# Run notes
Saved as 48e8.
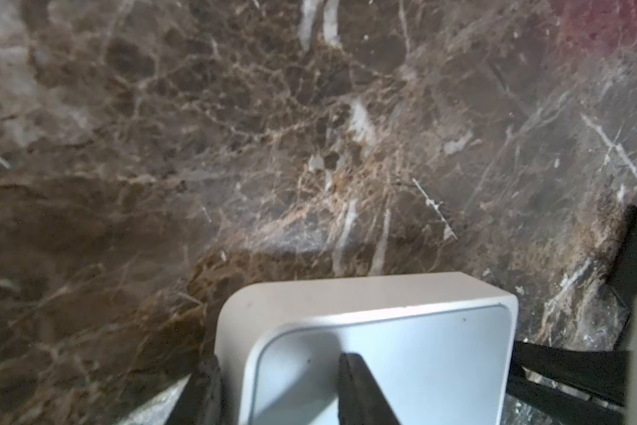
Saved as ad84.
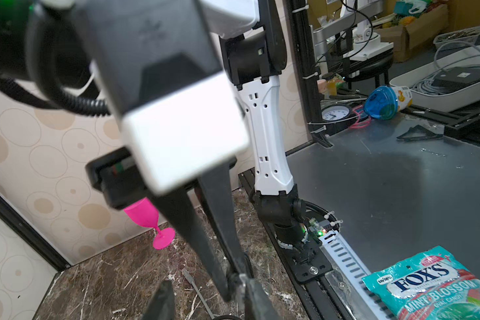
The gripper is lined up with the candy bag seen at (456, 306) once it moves 32.8 centimeters to the right and 19.6 centimeters down.
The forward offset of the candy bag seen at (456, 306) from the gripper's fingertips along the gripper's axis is 11.6 centimeters.
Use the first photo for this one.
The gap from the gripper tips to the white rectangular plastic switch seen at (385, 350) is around 3.1 centimeters.
